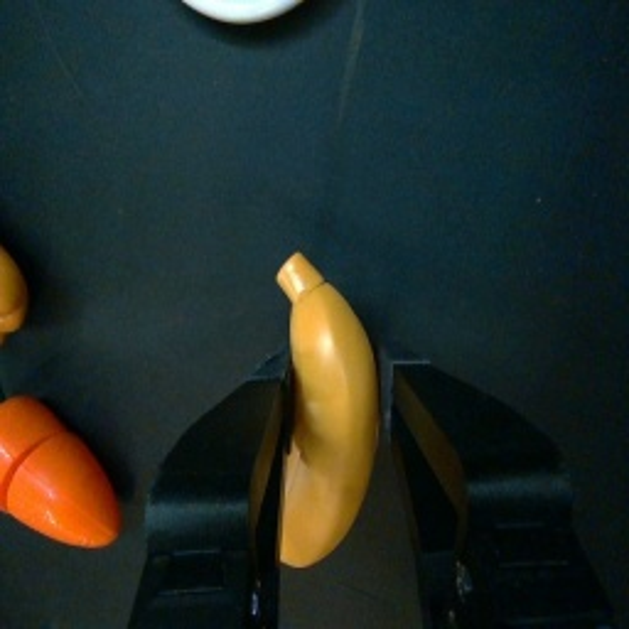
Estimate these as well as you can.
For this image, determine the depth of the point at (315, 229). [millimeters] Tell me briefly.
In this image, the depth of the point at (315, 229) is roughly 143 mm.
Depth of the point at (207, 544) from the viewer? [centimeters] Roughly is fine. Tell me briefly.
The point at (207, 544) is at a depth of 6 cm.
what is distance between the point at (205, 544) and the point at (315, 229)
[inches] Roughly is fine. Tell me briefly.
The straight-line distance between the point at (205, 544) and the point at (315, 229) is 4 in.
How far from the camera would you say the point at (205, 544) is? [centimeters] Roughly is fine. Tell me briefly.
Seen from the camera, the point at (205, 544) lies at a depth of 6 cm.
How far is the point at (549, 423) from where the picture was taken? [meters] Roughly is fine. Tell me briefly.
The point at (549, 423) is at a depth of 0.14 m.
